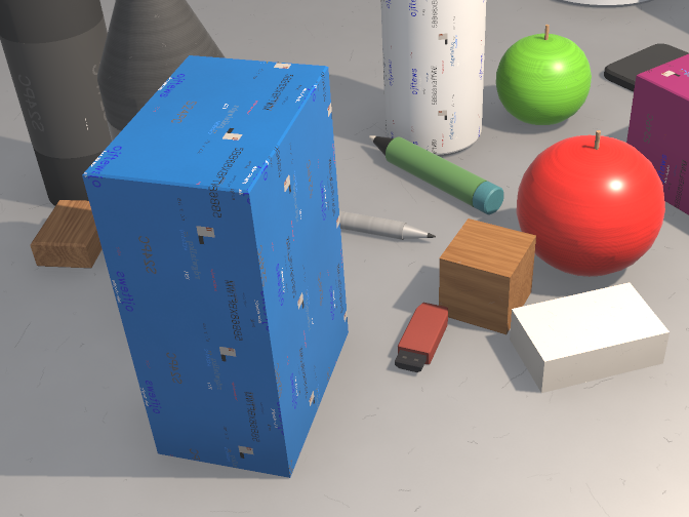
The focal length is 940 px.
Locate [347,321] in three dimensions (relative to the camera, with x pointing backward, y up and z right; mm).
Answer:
(-489, -33, 1)

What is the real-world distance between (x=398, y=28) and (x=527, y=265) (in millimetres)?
181

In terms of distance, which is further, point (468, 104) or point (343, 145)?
point (343, 145)

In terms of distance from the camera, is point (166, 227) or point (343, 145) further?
point (343, 145)

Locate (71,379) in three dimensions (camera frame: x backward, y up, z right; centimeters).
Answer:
(-48.1, -6.1, -13.9)

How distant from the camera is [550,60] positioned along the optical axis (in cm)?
61.3

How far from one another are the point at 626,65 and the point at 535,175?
0.828 ft

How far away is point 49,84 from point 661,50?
0.450 metres

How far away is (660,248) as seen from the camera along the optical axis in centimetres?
53.7

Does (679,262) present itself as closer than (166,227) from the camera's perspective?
No

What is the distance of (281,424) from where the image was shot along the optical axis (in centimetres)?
40.0

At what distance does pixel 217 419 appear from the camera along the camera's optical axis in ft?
1.343

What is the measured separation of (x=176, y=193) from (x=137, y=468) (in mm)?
156

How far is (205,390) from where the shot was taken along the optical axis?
40.0cm

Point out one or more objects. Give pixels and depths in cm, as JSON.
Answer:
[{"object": "block", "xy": [68, 237], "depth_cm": 54.8}, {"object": "marker", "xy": [441, 173], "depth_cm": 58.4}, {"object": "cube", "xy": [486, 274], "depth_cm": 47.0}]

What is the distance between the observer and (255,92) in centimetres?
38.5

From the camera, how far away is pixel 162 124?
0.368m

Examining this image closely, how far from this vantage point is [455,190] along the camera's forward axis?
22.71 inches
